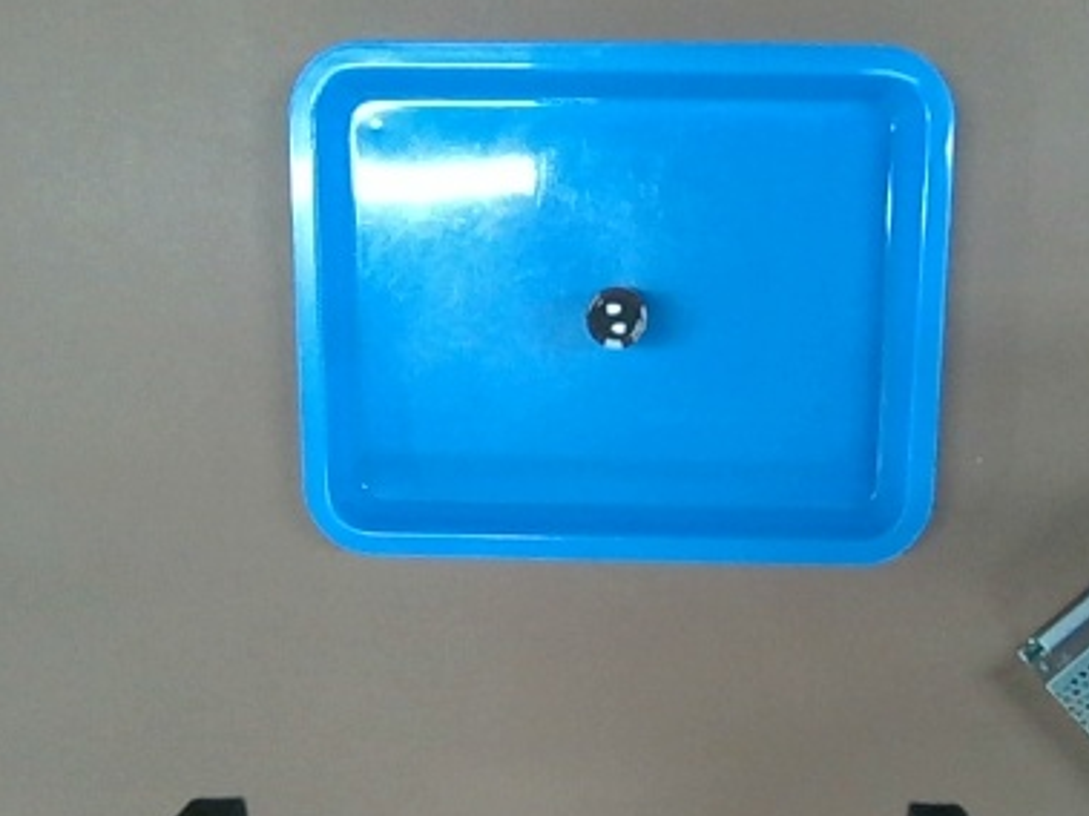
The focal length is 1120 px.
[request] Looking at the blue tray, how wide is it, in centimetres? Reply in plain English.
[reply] The real-world width of the blue tray is close to 33.4 cm.
